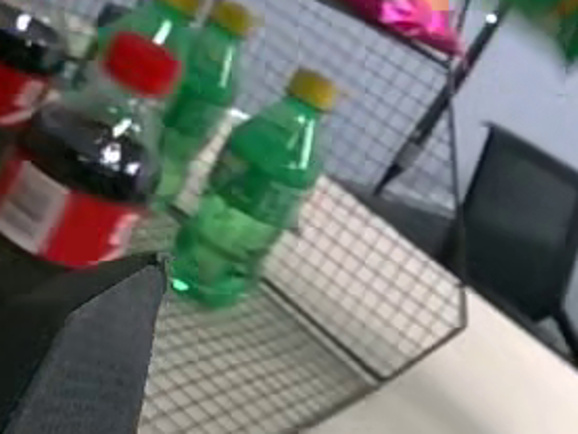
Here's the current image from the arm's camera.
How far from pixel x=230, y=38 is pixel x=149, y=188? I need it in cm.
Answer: About 22.9 cm apart.
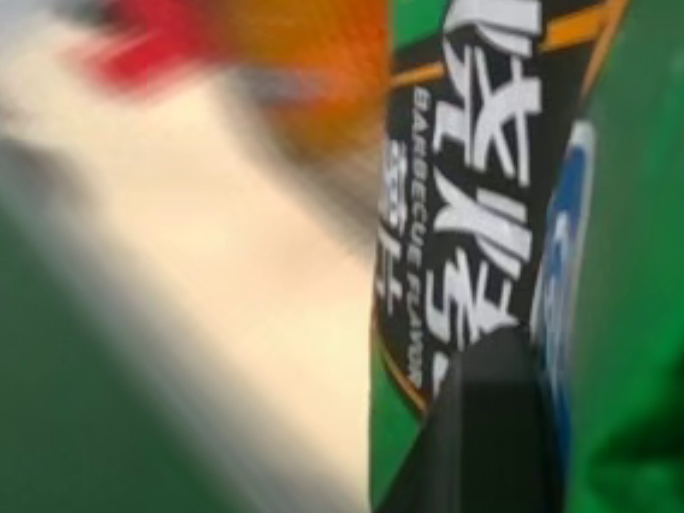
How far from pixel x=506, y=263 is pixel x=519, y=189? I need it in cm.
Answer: About 0.9 cm apart.
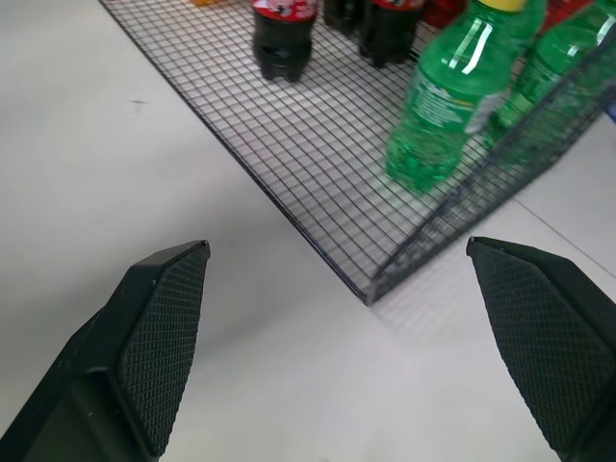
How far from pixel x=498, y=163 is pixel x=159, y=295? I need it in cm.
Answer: About 17.0 cm apart.
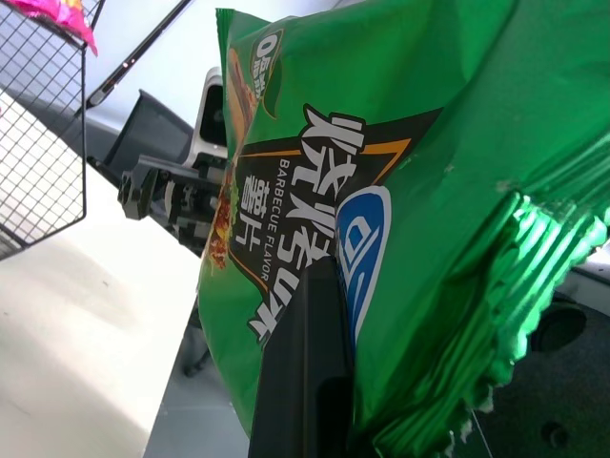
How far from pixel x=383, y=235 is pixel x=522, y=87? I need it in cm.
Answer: About 3.5 cm apart.
